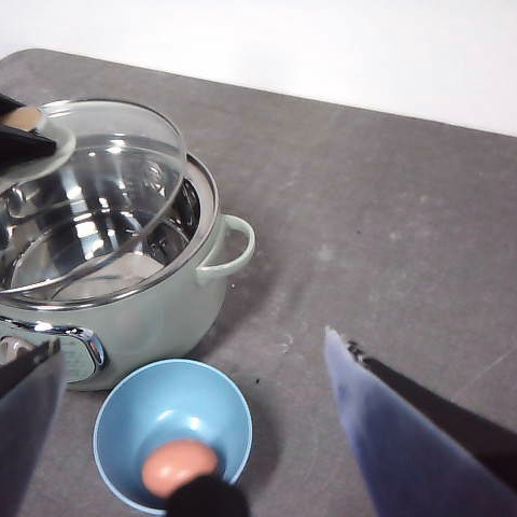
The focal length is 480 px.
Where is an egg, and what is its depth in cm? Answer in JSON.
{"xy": [175, 466], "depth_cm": 36.7}
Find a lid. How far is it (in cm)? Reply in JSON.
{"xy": [52, 194], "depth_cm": 49.1}
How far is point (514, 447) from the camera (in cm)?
7.8
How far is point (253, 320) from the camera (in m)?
0.502
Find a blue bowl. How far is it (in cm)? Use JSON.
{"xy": [127, 442], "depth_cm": 39.9}
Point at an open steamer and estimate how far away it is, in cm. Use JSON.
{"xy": [159, 303], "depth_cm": 38.0}
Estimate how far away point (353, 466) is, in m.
0.395
